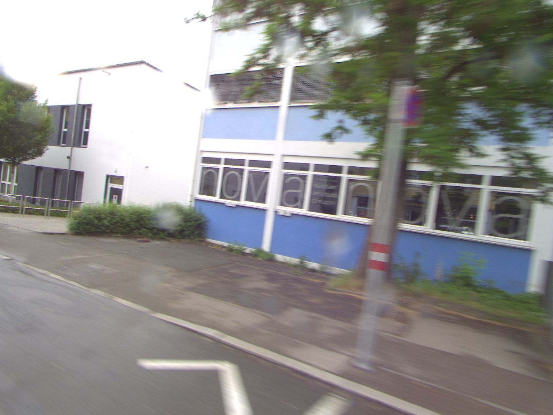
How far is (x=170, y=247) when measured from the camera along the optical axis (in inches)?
397

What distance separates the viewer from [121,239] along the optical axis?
1080 centimetres

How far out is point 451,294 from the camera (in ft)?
25.3

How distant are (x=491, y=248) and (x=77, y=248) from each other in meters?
10.9

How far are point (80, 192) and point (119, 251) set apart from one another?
52.9 ft

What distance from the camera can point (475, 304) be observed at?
264 inches

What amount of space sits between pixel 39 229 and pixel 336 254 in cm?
980

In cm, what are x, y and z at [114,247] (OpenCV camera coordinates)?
(-437, 104, 913)

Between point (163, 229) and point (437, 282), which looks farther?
point (163, 229)

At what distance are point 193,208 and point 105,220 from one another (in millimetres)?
4157

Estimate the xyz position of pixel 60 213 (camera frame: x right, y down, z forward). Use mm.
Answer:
(-11847, 346, 18556)

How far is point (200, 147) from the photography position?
14.9 metres

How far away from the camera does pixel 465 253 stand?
9.50m

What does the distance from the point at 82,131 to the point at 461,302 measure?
917 inches

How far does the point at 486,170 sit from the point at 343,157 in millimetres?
4159

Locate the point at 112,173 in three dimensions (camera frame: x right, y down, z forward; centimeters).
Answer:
(-966, -194, 1998)

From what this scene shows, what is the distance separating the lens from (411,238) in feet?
34.2

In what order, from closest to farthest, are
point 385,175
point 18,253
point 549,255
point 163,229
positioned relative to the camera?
point 385,175, point 18,253, point 549,255, point 163,229

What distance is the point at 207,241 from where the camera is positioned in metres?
14.2

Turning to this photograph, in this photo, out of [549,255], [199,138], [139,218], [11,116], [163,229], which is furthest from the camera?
[11,116]

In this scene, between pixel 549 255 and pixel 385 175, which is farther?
pixel 549 255

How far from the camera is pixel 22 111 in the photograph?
17.0 metres
